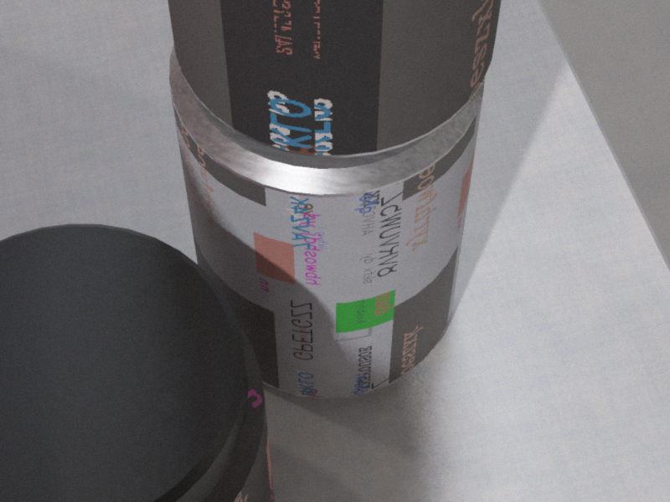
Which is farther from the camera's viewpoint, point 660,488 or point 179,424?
point 660,488

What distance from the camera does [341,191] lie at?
1.012 feet

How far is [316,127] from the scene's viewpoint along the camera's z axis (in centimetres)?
29.5

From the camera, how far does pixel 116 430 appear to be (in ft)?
0.950

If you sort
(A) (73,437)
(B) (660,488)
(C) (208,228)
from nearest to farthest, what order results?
(A) (73,437)
(C) (208,228)
(B) (660,488)

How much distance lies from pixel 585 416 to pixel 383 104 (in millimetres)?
145

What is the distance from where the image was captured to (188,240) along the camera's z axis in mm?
428

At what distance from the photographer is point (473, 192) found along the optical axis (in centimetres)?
43.8

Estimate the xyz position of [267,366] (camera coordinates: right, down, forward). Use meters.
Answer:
(-0.019, 0.032, 0.387)

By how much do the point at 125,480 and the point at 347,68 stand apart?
0.310 ft

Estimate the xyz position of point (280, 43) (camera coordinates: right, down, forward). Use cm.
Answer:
(-1.1, -4.1, 27.4)

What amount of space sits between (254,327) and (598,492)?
105mm

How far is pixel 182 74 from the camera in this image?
1.058 ft

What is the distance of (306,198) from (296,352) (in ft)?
0.242

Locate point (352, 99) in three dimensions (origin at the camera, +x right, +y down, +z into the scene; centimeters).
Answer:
(0.4, -3.1, 28.7)

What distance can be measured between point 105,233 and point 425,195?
7.3 centimetres

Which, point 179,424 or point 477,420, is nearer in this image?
point 179,424

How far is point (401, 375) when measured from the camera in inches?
15.61

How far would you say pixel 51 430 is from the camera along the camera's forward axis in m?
0.289

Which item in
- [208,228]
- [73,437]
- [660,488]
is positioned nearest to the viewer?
[73,437]

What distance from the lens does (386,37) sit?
0.894 feet

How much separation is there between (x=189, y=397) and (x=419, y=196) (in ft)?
0.234
